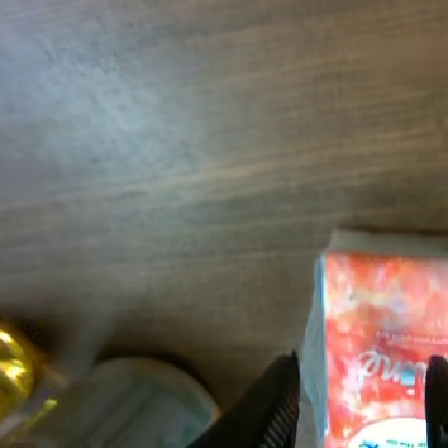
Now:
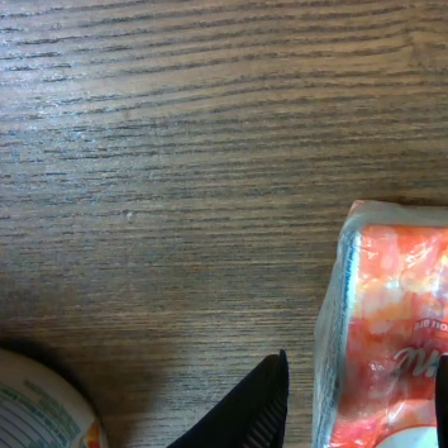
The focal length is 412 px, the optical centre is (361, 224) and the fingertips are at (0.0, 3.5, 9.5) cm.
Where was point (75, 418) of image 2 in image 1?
[207, 409]
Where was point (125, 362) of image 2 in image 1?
[236, 366]
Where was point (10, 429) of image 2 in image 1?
[172, 416]
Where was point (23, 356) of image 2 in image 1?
[170, 364]
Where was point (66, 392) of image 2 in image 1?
[200, 391]
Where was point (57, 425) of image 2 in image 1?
[197, 414]
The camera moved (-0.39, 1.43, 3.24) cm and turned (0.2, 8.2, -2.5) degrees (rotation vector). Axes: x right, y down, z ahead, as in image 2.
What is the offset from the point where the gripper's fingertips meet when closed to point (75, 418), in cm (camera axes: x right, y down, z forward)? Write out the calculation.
Match in image 1: (207, 409)
Lens distortion: small
With the camera's turn undone = (207, 409) rotated by (-0.2, -8.2, 2.5) degrees = (126, 415)
Parallax in x = 126 - 75 = 51 px
Pixels from centre = 126 - 361 = -235 px
Depth = (focal length * move right - pixels from centre * move ahead) / parallax = (412 * (-0.39) - (-235) * 3.24) / 51 = (-160.68 - (-761.4)) / 51 = 600.72 / 51 = 11.8 cm
Right of the camera = (x - centre x) * depth / focal length = (75 - 361) * 11.8 / 412 = -8.2 cm
Down from the camera = (y - centre y) * depth / focal length = (418 - 224) * 11.8 / 412 = 5.6 cm
From the fingertips = (right, down, depth) - fingertips = (-8.2, 5.6, 11.8) - (0.0, 3.5, 9.5) = (-8.2, 2.1, 2.3) cm
Between the fingers? no
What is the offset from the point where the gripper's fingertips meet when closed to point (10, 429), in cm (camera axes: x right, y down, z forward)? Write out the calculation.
Match in image 1: (172, 416)
Lens distortion: small
With the camera's turn undone = (172, 416) rotated by (-0.2, -8.2, 2.5) degrees = (85, 423)
Parallax in x = 85 - 10 = 75 px
Pixels from centre = 85 - 361 = -276 px
Depth = (focal length * move right - pixels from centre * move ahead) / parallax = (412 * (-0.39) - (-276) * 3.24) / 75 = (-160.68 - (-894.24)) / 75 = 733.56 / 75 = 9.8 cm
Right of the camera = (x - centre x) * depth / focal length = (10 - 361) * 9.8 / 412 = -8.3 cm
Down from the camera = (y - centre y) * depth / focal length = (429 - 224) * 9.8 / 412 = 4.9 cm
From the fingertips = (right, down, depth) - fingertips = (-8.3, 4.9, 9.8) - (0.0, 3.5, 9.5) = (-8.3, 1.4, 0.3) cm
Between the fingers? no
